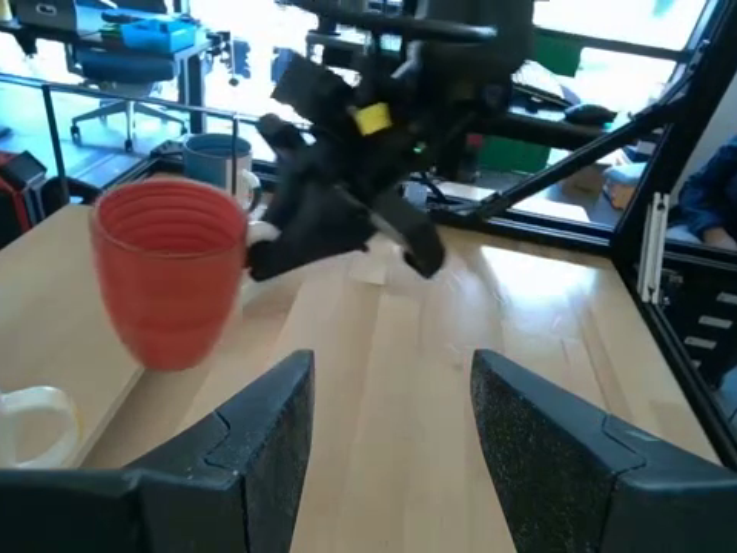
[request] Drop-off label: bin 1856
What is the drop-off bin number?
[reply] Bin 1856
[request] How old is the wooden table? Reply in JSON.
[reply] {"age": null, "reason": "can't tell from the photo"}
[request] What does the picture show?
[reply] A robot arm is holding up a mug over a wooden work surface, seen from another gripper's camera.
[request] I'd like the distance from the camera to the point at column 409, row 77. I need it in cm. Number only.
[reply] 29.2
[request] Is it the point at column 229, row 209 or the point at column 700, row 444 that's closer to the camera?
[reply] point at column 229, row 209
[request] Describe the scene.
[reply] A black robot arm holds a red mug by its handle above a light wooden table, with other mugs nearby. The dark fingers of another gripper show at the bottom of the view. Behind the table are a black metal frame, an office chair and bright windows.
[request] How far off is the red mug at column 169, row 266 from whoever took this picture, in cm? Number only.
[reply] 25.6
